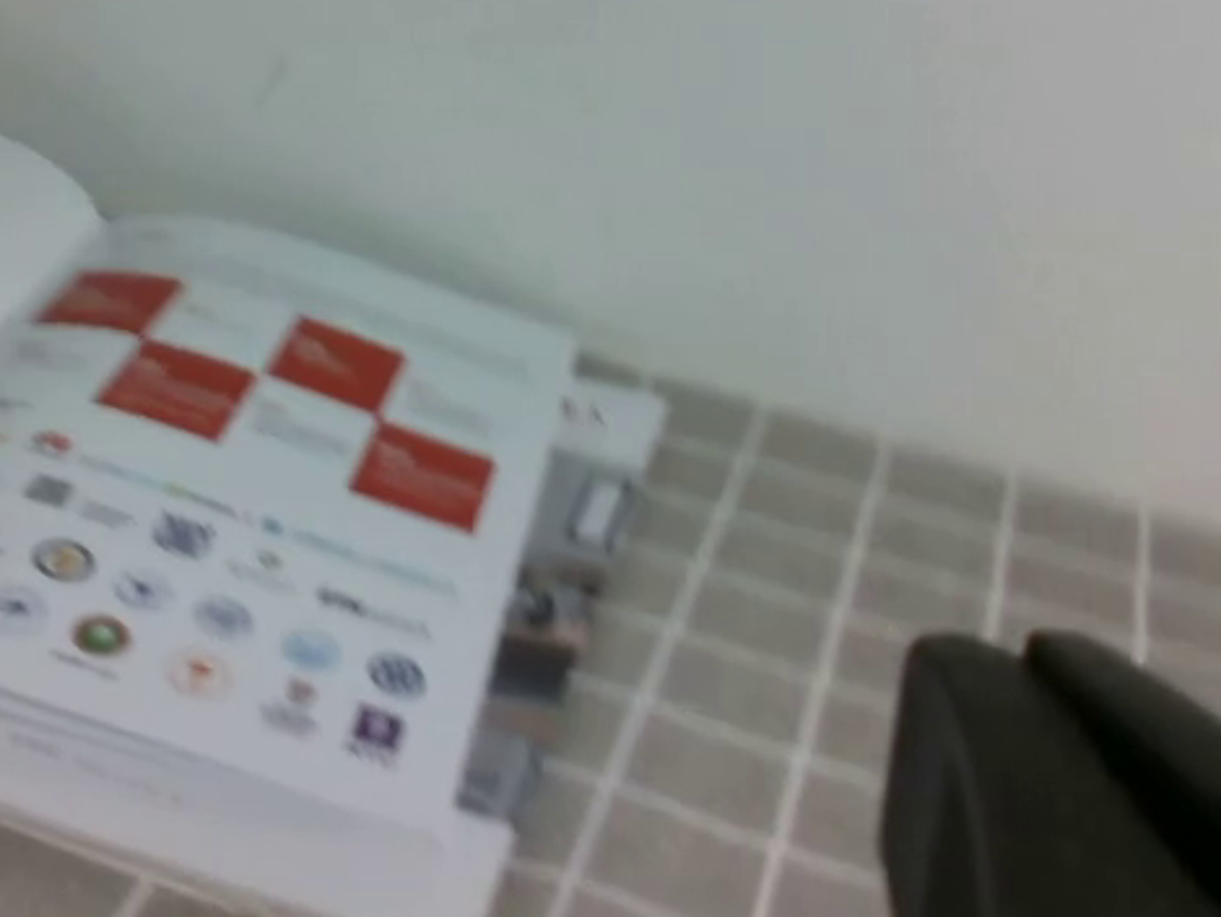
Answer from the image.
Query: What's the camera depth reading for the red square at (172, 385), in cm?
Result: 57 cm.
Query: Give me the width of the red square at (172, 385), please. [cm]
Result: 4 cm.
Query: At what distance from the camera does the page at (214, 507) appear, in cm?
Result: 52 cm.
